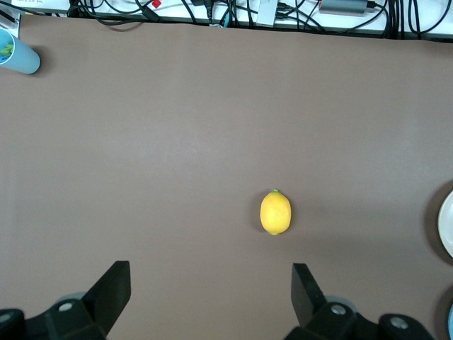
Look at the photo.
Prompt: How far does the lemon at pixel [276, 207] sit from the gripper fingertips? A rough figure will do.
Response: about 40 cm

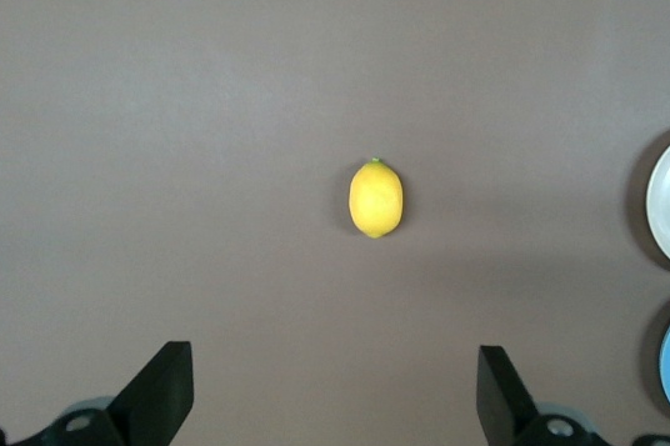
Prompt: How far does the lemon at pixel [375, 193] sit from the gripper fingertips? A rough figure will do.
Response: about 39 cm

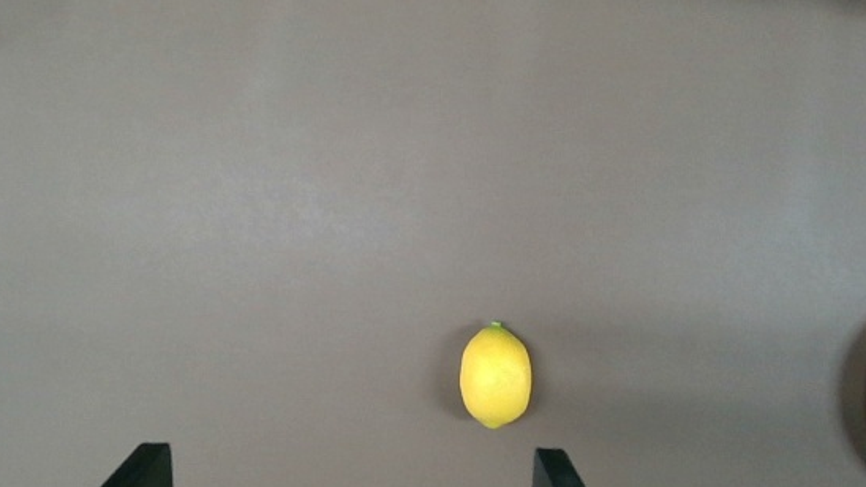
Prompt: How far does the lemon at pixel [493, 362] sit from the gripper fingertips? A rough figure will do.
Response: about 38 cm

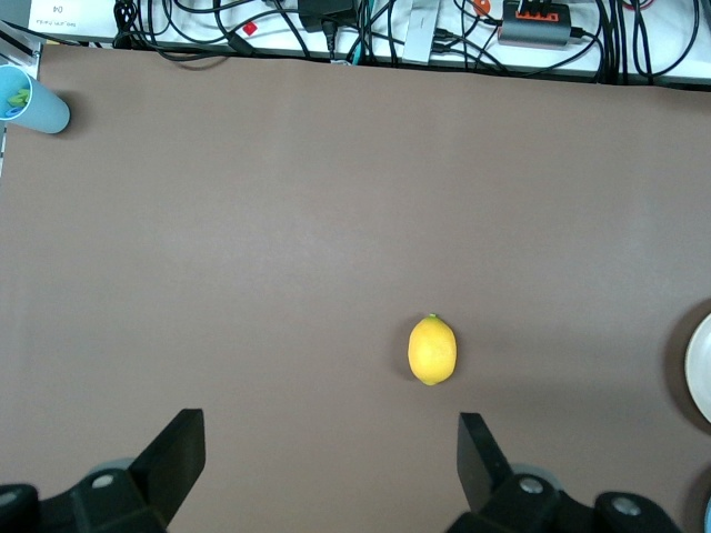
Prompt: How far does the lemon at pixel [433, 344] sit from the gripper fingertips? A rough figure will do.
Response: about 40 cm

